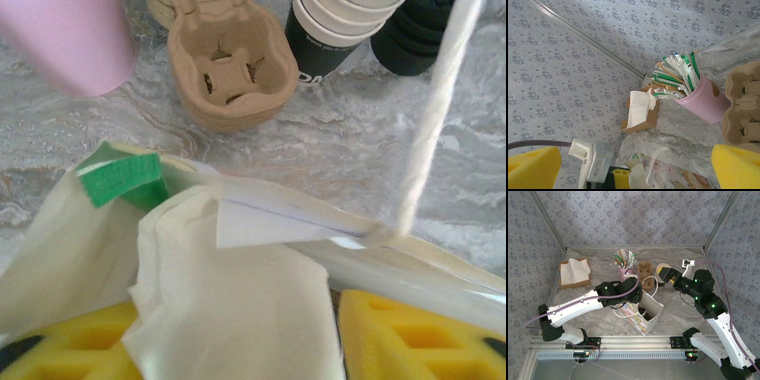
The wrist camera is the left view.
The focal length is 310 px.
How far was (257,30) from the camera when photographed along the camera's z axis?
0.957 feet

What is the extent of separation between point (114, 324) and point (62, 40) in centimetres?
25.7

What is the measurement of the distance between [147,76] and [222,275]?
0.33 meters

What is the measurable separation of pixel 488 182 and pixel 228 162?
330 millimetres

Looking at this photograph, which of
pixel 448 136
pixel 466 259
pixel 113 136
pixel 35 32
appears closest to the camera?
pixel 35 32

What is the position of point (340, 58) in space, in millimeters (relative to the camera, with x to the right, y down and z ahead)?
(83, -131, 307)

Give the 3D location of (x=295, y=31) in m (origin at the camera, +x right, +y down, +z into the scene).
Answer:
(0.036, -0.149, 0.291)

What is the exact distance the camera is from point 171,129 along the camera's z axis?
333 millimetres

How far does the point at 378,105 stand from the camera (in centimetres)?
38.2

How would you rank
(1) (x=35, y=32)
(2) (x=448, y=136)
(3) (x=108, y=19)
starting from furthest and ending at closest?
(2) (x=448, y=136), (3) (x=108, y=19), (1) (x=35, y=32)

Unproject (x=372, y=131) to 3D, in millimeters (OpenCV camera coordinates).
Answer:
(140, -71, 374)

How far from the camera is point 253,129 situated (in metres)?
0.35

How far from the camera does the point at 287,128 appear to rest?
1.167ft

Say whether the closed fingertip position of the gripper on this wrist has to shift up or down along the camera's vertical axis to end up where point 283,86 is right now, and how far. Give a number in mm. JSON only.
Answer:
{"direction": "up", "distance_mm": 128}

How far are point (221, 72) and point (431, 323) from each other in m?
0.29

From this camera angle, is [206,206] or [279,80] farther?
[279,80]

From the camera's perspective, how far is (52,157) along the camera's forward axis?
307 millimetres

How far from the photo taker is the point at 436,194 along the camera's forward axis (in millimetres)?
374

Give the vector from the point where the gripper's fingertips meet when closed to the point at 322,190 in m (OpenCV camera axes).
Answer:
(0.073, -0.034, 0.257)

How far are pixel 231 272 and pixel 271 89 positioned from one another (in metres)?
0.26

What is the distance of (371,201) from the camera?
35.8 cm

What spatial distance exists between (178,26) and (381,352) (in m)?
0.28

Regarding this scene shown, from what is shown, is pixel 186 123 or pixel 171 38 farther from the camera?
pixel 186 123

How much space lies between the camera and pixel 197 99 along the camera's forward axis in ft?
0.84

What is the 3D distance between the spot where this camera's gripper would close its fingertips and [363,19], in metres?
0.24

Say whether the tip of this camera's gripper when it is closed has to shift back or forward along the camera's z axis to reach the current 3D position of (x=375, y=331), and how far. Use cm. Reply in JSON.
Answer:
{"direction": "back", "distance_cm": 2.6}

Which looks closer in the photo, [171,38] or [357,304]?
[357,304]
